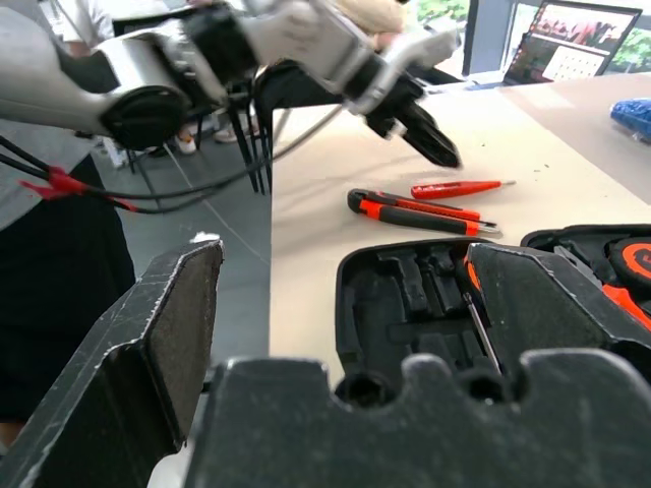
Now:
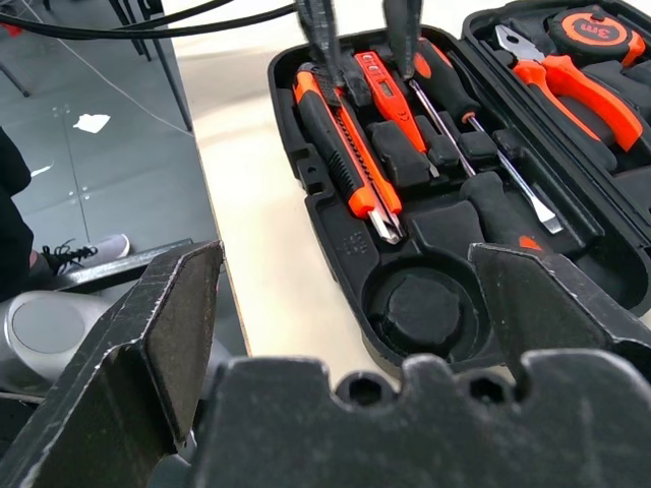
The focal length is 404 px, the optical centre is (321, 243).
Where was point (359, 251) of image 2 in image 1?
hidden
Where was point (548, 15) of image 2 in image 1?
[610, 240]
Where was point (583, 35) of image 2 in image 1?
[645, 267]
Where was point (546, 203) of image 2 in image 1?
hidden
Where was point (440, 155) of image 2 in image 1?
hidden
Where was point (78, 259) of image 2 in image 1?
hidden
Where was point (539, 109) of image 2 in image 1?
hidden
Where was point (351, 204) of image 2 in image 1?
hidden
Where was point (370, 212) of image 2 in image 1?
hidden
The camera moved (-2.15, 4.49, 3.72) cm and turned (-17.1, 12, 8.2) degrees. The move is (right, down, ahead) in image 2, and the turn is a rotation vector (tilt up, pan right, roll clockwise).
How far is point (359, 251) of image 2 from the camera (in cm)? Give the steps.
In image 1: hidden, so can't triangulate
Depth ≈ 19.8 cm
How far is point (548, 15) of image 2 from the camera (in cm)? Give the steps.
In image 1: (610, 240)
Lens distortion: small
Corrected for the turn = (610, 240) rotated by (17.1, -12, -8.2) degrees = (498, 89)
Parallax in y = 89 - 15 = 74 px
Pixels from centre = 89 - 243 = -154 px
Depth = (focal length · move down - pixels from centre · move ahead) / parallax = (404 · 4.49 - (-154) · 3.72) / 74 = (1813.96 - (-572.88)) / 74 = 2386.84 / 74 = 32.3 cm
